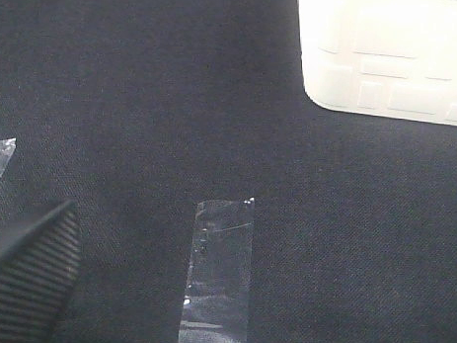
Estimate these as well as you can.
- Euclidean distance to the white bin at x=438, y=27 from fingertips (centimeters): 24.5
